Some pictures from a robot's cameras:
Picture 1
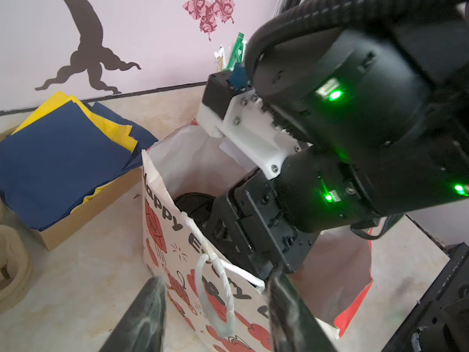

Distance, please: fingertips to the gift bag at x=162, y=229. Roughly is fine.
16 cm
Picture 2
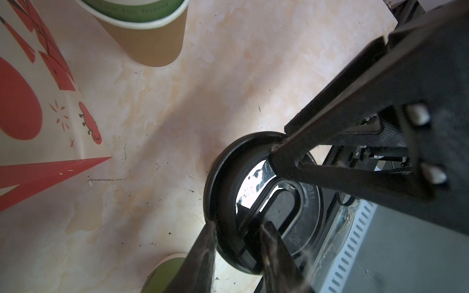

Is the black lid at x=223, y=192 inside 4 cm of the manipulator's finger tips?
Yes
